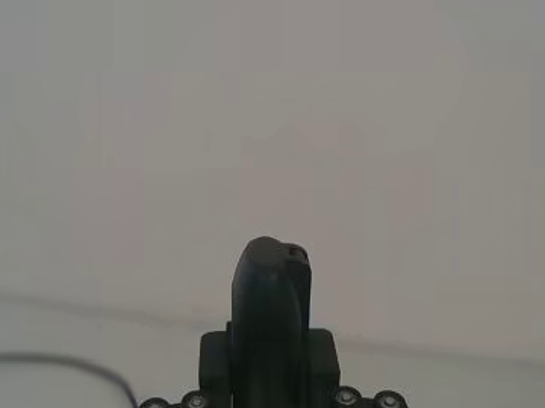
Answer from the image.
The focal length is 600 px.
Q: Roughly how far is the spot at (137, 204) from the spot at (424, 157) in the actual scene, in centimetres? No need to be exact. Answer in a sentence.
A: A string stretched from the spot at (137, 204) to the spot at (424, 157) would measure 27 cm.
Q: Please determine how far apart the spot at (61, 156) and the spot at (217, 293) are. I need it in centimetres. No need to be exact. Answer in a sentence.
A: The Euclidean distance from the spot at (61, 156) to the spot at (217, 293) measures 21 cm.
Q: What's the z-distance of the spot at (527, 307) from the camera, in centimetres? No need to be exact. Answer in a sentence.
A: The spot at (527, 307) lies at roughly 54 cm from the camera.
